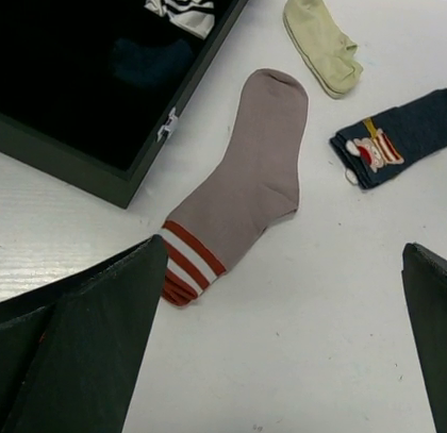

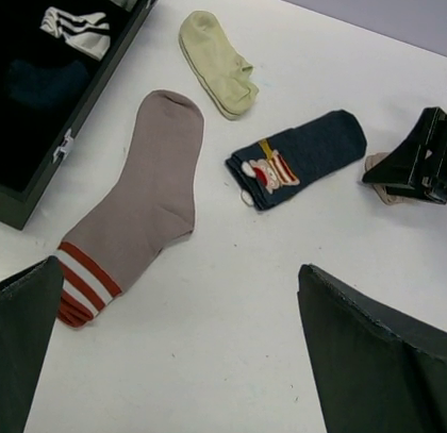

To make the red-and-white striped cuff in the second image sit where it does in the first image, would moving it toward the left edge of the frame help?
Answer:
No.
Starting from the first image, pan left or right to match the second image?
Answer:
Right.
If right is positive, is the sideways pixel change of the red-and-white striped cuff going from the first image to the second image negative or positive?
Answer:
Negative.
